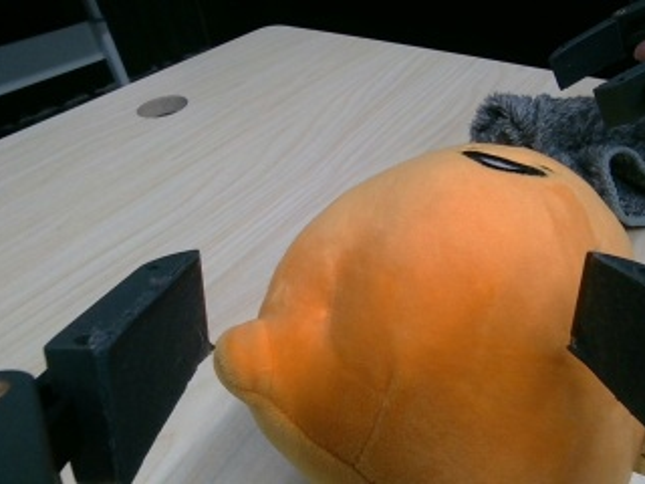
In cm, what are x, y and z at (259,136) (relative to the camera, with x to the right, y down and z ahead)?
(-5.3, -9.0, 37.8)

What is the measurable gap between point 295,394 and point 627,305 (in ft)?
0.23

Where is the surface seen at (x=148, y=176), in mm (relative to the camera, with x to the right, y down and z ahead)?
(-135, -51, 349)

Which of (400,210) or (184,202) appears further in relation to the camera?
(184,202)

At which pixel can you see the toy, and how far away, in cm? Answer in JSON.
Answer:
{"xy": [428, 323], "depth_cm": 9.1}

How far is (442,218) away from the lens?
96mm

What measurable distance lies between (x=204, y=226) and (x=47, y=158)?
19.2 centimetres

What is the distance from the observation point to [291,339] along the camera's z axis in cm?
10.4

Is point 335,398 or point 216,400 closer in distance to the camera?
point 335,398

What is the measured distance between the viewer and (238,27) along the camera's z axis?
134.3 centimetres

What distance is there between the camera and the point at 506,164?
0.375ft

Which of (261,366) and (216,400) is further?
(216,400)

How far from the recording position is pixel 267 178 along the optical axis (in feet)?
1.08

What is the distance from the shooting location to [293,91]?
438 millimetres

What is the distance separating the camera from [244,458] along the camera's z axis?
0.592 ft

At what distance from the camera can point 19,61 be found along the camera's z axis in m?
1.75

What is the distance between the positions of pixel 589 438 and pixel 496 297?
0.04 metres

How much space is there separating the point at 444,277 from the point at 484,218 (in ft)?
0.05
